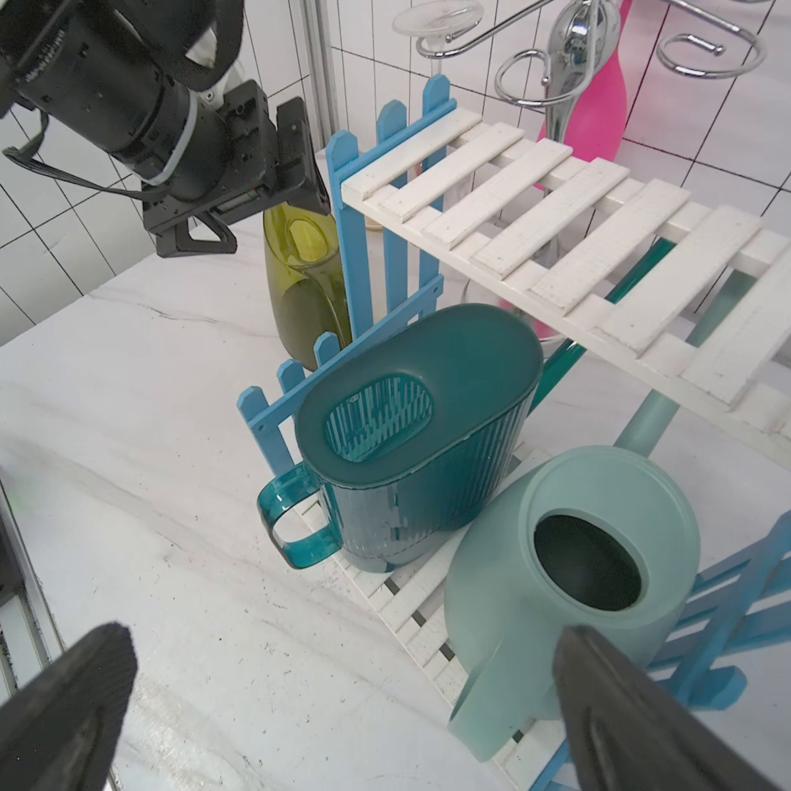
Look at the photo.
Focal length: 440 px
how far the dark teal container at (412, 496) from gripper fingers
A) 9.4 cm
B) 17.9 cm
C) 34.2 cm
D) 65.2 cm
Answer:
B)
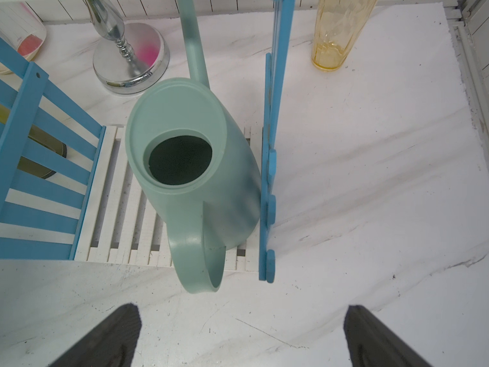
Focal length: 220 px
how far the yellowish tumbler from gripper fingers
A) 71.9 cm
B) 37.4 cm
Answer:
B)
